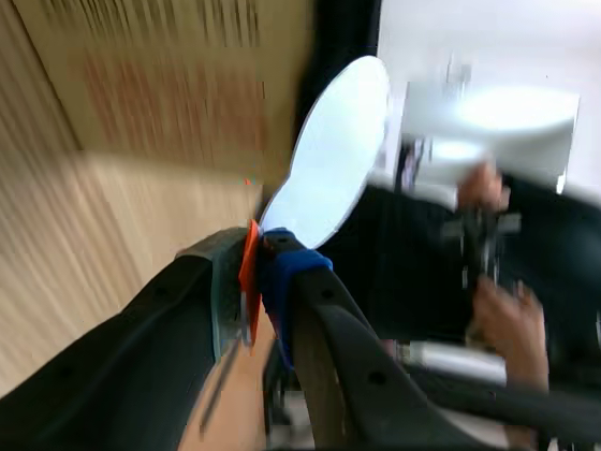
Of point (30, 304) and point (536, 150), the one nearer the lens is point (30, 304).
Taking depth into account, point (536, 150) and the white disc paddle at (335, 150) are 283.3 cm apart.
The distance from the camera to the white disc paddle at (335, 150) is 15.3 cm.
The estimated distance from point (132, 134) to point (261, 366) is 50.8 cm.
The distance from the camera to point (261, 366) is 60.9 cm.
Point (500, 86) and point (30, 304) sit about 253.4 cm from each other.
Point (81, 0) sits 12.7 cm from the camera.
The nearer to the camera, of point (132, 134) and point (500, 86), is point (132, 134).
